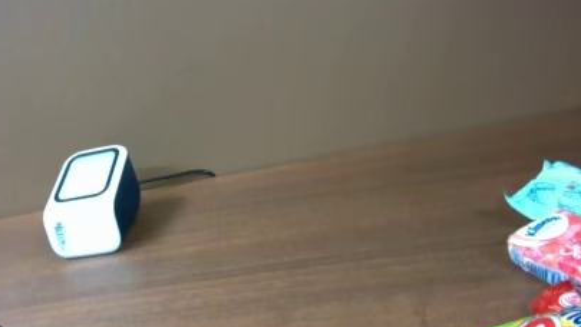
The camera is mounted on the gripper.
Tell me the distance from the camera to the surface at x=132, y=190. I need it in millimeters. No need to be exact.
559 mm
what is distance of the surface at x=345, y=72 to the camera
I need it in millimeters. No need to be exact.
593 mm
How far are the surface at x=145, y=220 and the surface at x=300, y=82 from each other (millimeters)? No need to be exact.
259 mm
